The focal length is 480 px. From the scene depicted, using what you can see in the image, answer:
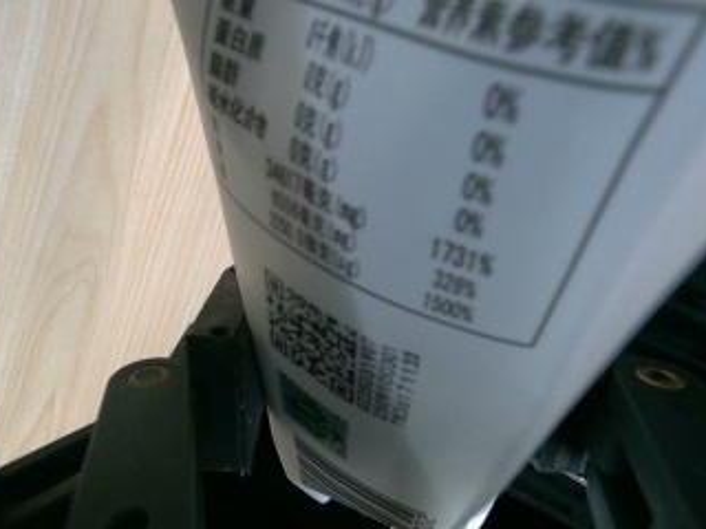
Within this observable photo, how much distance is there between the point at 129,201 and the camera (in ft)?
0.74

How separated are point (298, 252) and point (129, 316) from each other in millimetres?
245

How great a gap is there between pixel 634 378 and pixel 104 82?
0.20m

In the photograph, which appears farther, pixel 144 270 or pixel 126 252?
pixel 144 270

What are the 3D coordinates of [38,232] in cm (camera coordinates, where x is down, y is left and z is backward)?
(-1.3, 12.8, -18.7)

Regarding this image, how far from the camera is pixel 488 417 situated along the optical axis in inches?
2.64

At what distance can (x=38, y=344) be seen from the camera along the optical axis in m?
0.22

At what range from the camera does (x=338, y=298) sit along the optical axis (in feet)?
0.20

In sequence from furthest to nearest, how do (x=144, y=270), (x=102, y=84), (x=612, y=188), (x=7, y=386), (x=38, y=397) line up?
(x=144, y=270) → (x=38, y=397) → (x=7, y=386) → (x=102, y=84) → (x=612, y=188)

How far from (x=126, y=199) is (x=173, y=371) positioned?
18.2 centimetres

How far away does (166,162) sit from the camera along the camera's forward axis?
240 millimetres

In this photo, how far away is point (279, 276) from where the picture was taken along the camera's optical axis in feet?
0.21

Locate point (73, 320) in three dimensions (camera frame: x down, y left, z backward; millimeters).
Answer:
(28, 138, -230)

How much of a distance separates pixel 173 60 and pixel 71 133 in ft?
0.19

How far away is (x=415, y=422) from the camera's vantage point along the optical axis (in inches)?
2.80

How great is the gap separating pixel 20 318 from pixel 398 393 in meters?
0.20

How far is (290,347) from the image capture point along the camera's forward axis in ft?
0.24

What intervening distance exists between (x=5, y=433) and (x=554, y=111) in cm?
27.5

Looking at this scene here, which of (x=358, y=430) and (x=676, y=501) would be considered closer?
(x=676, y=501)

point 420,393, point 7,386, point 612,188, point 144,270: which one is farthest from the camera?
point 144,270

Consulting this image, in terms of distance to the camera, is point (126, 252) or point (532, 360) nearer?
point (532, 360)

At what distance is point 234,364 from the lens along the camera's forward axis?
0.08m

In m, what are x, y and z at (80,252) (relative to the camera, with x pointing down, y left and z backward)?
(-0.006, 0.125, -0.213)
